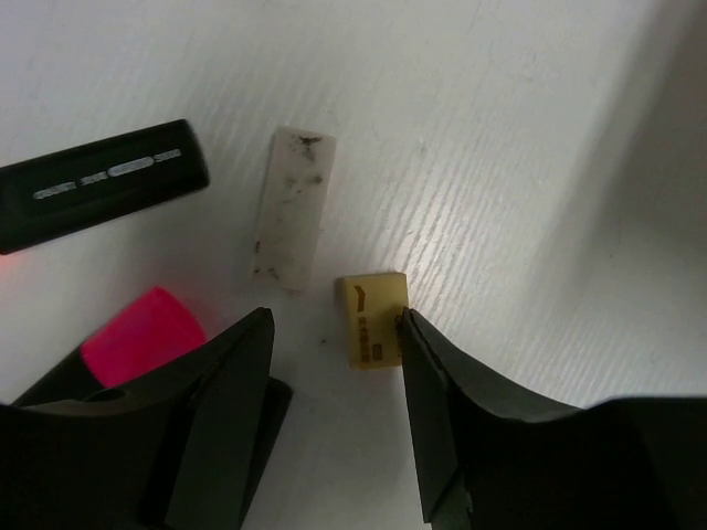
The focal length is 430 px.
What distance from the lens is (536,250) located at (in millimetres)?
165

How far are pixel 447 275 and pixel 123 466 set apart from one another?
0.128 meters

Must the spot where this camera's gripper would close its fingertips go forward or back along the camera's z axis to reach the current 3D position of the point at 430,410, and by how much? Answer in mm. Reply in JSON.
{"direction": "back", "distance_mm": 54}

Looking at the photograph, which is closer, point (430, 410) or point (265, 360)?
point (430, 410)

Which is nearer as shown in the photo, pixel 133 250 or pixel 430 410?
pixel 430 410

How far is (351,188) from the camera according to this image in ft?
0.520

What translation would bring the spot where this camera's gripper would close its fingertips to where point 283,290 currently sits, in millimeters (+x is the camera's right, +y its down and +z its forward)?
(-20, -9, 10)

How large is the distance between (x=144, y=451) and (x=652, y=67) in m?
0.204

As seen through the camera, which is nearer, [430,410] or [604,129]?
[430,410]

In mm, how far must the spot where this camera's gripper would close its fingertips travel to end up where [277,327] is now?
25

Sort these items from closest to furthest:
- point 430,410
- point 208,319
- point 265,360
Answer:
point 430,410, point 265,360, point 208,319

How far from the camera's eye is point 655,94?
0.164m

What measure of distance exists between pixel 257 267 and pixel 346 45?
0.282 ft

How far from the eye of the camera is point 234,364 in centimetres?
10.4

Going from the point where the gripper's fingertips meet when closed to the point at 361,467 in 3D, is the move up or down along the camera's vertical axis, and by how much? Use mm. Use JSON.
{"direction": "down", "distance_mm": 59}

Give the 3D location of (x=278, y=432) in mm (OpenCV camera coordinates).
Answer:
(-28, 61, 163)

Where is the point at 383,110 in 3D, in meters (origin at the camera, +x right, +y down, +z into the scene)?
(0.011, -0.059, 0.158)

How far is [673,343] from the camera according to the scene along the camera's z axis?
0.171 m

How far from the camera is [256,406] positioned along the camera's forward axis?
0.126 metres

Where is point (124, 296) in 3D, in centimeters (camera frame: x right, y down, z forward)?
(-8.3, 0.9, 15.6)

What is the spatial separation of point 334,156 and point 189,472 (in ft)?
0.363

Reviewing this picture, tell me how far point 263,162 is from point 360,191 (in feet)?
0.120

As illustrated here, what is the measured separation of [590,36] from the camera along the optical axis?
0.161 metres

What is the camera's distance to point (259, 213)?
15.7 centimetres

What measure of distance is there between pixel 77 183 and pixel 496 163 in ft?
0.478

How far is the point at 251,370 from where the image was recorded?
120mm

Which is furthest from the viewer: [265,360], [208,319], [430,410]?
[208,319]
